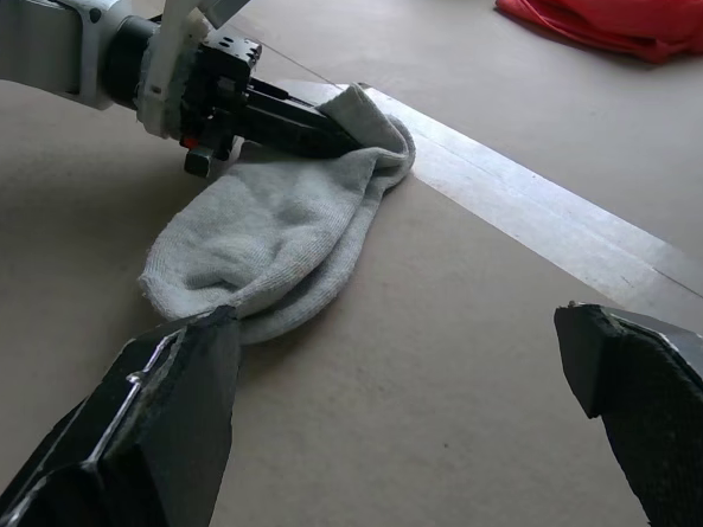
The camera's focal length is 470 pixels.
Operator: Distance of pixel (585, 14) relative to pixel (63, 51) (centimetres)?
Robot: 40.3 centimetres
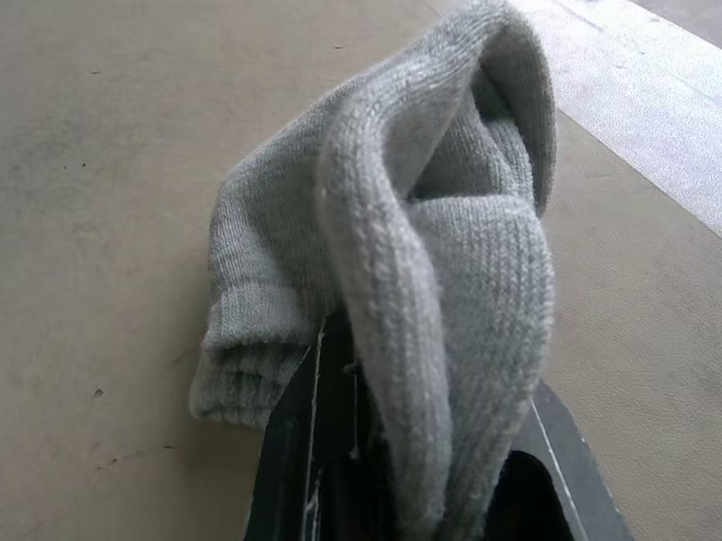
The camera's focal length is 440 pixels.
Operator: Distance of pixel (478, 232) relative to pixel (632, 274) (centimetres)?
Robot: 7.3 centimetres
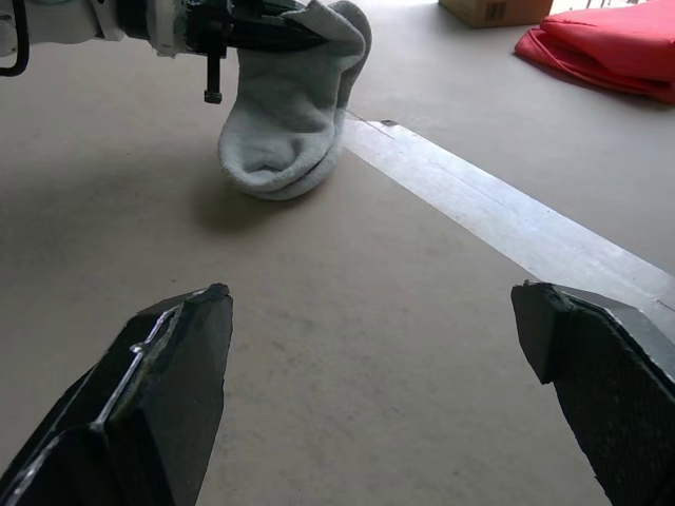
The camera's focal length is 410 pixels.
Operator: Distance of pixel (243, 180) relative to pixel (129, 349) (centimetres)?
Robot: 20.0 centimetres
